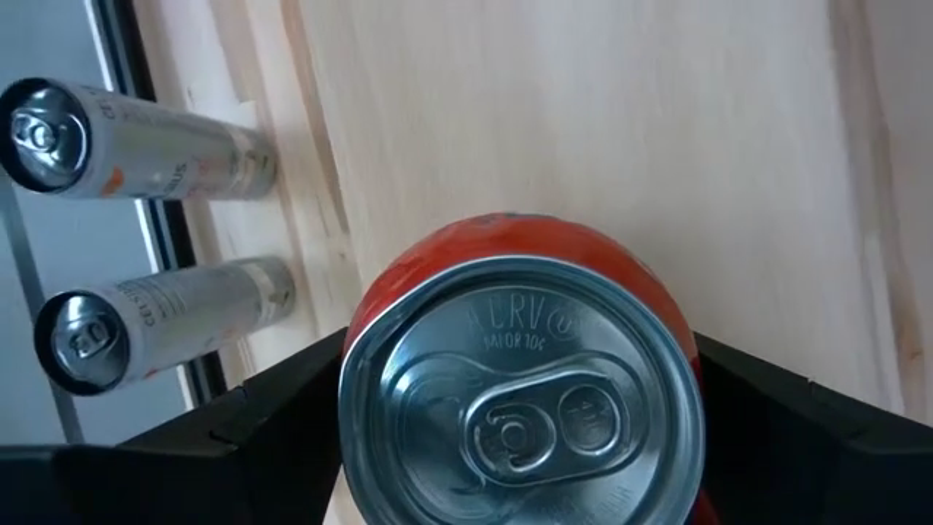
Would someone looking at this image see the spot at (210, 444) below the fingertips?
Yes.

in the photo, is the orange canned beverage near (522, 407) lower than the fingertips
Yes.

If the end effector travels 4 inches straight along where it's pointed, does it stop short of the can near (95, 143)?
Yes

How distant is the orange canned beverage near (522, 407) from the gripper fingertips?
The orange canned beverage near (522, 407) lies roughly 1.5 inches from the fingertips.

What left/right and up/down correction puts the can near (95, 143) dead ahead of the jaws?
The alignment correction needed for the can near (95, 143) in the gripper frame is 7.4 inches left and 1.4 inches up.

